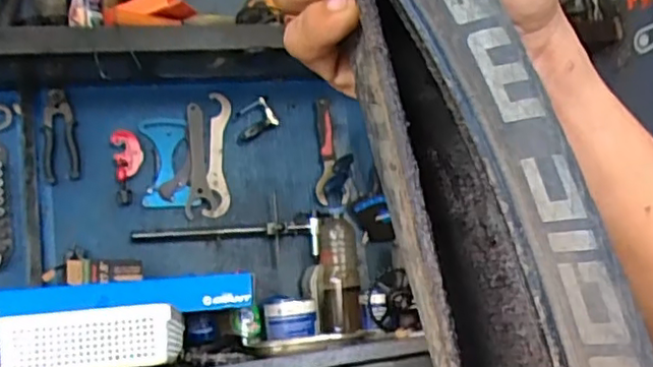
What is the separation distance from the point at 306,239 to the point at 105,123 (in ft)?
1.579

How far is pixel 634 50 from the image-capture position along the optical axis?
143.1 centimetres

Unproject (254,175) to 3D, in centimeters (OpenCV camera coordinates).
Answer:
(-15.2, -1.7, 139.2)

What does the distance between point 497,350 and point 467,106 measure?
0.093m

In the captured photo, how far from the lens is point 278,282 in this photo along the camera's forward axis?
1.379m

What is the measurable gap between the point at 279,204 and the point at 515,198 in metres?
1.184

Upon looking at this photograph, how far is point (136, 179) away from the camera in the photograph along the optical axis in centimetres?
133.0

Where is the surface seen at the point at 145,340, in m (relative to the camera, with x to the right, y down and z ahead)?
(-0.257, 0.223, 0.937)

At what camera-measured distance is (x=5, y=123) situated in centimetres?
127.6

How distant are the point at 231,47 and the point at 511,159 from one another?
1.103 m

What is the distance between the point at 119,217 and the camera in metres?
1.308

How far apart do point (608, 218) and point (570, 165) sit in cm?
7.8

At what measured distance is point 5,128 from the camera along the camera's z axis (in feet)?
4.185

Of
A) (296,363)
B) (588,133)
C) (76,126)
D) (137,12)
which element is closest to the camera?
(588,133)

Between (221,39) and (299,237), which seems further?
(299,237)

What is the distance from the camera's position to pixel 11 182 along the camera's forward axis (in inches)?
49.73

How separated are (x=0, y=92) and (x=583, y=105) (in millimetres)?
1247

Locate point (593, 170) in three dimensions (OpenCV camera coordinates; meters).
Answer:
(0.114, -0.006, 0.280)

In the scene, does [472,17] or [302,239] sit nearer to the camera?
[472,17]

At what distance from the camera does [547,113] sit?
0.228m

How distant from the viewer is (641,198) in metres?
0.290

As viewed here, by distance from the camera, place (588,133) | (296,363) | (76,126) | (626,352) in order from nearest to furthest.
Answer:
(626,352), (588,133), (296,363), (76,126)

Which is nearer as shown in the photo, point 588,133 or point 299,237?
point 588,133
